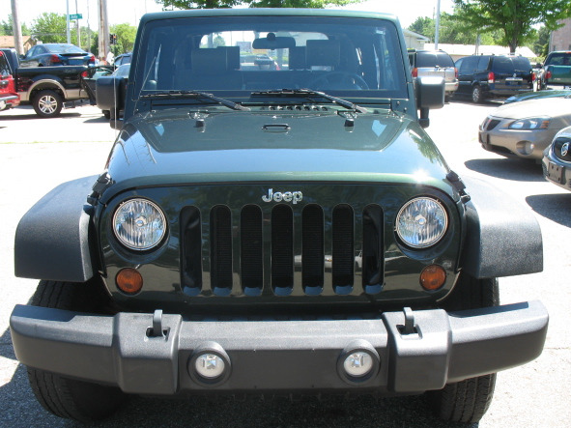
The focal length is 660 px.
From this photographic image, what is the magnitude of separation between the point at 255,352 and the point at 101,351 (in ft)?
1.78

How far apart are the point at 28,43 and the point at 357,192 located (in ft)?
278

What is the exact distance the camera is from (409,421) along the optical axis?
3066 millimetres

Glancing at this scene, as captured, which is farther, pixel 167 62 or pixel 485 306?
pixel 167 62

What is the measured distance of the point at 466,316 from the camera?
8.11 ft

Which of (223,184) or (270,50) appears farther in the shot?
(270,50)

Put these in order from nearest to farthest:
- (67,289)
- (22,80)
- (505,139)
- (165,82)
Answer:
(67,289), (165,82), (505,139), (22,80)

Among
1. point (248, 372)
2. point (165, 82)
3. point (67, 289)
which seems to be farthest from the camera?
point (165, 82)

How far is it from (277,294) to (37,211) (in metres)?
1.03

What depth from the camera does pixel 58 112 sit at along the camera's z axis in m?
17.5

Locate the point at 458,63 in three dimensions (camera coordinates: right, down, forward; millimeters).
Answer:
(6089, -5307, 23455)

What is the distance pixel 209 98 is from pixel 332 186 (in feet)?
4.69

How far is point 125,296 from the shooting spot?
256 centimetres

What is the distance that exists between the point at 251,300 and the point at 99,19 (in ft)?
108

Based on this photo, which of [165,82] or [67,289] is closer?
[67,289]

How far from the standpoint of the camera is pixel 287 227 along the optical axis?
2.50 meters

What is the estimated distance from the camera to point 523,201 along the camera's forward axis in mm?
7641

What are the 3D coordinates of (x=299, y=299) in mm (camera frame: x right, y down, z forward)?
(55, 328, 2530)

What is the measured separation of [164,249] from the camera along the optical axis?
247 centimetres

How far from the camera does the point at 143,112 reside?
3729 millimetres

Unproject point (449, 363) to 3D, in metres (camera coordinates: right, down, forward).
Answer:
(0.58, 0.53, 2.33)

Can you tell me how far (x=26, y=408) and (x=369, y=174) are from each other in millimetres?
2019

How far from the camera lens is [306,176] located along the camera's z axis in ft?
8.03
